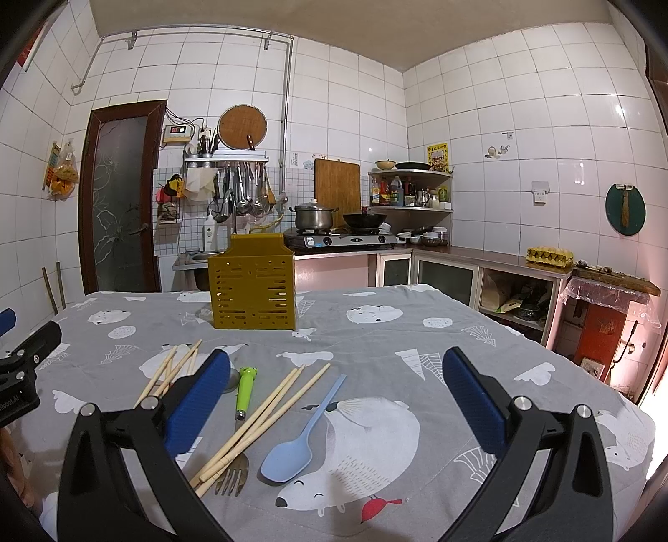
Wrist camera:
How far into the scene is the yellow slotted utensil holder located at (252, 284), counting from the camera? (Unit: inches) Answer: Maybe 16.6in.
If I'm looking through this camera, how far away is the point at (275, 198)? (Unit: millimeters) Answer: Approximately 1749mm.
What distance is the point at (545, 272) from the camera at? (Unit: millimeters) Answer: The camera is 972mm from the point at (545, 272).
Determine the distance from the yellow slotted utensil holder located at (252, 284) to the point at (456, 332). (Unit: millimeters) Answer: Best guess: 361mm.
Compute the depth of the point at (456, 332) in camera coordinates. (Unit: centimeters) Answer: 40.4cm or so.
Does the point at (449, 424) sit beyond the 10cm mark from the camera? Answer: yes
